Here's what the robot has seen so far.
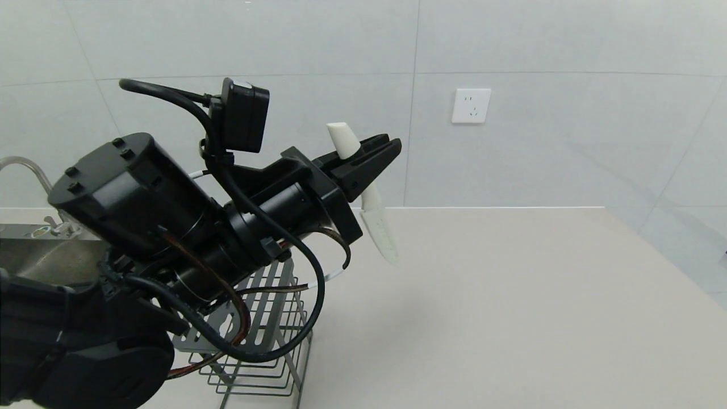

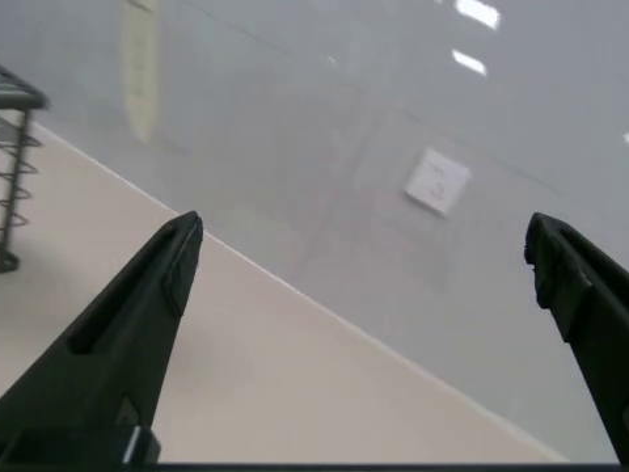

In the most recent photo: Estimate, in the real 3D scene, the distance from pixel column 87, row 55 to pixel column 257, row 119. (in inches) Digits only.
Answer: 16.8
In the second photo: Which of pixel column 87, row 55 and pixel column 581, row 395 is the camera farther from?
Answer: pixel column 87, row 55
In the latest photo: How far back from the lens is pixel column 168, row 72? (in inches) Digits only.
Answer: 34.0
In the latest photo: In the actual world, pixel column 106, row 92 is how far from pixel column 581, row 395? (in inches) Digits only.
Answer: 42.8
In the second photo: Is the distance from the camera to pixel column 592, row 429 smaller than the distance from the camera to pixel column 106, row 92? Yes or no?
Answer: yes
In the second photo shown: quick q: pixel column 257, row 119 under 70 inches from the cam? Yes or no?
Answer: yes
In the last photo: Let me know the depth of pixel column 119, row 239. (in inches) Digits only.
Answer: 26.1
